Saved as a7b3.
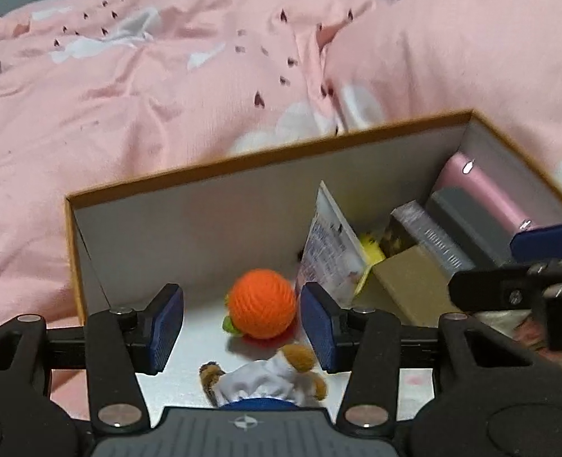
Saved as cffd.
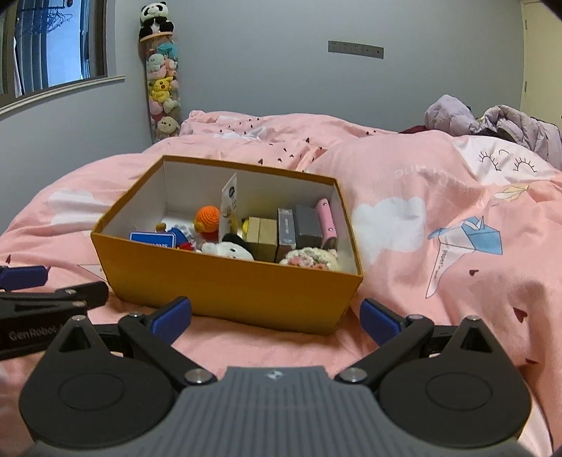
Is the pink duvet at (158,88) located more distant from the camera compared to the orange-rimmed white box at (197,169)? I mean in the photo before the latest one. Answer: yes
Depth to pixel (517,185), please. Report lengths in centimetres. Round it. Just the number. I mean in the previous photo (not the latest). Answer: 27
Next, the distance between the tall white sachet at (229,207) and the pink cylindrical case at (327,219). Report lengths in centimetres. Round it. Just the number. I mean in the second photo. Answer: 14
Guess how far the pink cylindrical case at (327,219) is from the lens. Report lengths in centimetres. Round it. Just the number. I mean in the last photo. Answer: 38
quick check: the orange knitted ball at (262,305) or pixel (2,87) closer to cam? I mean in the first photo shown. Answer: orange knitted ball at (262,305)
